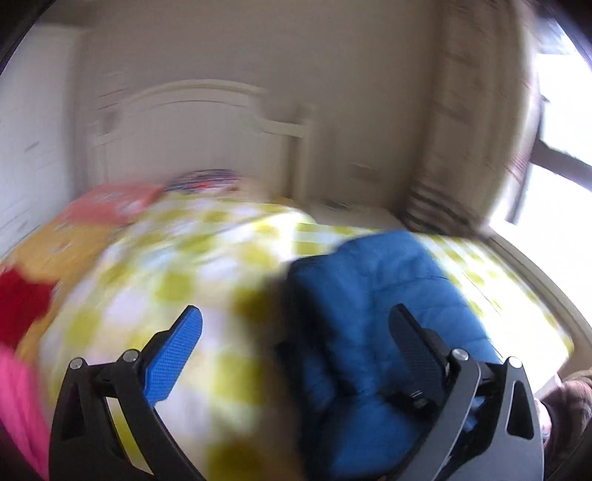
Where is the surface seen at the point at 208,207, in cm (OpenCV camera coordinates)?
(-20.5, -8.9, 51.3)

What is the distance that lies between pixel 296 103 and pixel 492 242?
1168 mm

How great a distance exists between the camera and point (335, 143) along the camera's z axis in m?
1.19

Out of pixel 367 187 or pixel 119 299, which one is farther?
pixel 367 187

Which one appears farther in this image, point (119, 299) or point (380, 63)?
point (380, 63)

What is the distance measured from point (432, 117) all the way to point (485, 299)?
1207 mm

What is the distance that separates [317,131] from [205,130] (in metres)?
0.63

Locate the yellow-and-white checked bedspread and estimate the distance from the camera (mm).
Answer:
(192, 274), 317 mm

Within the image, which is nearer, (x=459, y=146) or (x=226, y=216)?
(x=226, y=216)

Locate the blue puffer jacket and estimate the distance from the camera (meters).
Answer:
(374, 296), 0.246 meters

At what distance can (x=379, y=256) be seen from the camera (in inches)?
11.30

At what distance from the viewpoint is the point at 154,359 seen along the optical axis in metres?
0.07

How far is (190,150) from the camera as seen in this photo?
1154 millimetres

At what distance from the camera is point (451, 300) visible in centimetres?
23.2

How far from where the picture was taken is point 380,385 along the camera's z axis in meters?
0.16

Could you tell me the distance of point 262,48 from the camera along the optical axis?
91.8cm

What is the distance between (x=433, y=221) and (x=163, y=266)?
46.19 inches

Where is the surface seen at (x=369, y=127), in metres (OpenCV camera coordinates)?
(0.422, -0.669, 1.141)

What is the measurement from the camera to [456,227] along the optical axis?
0.88 meters
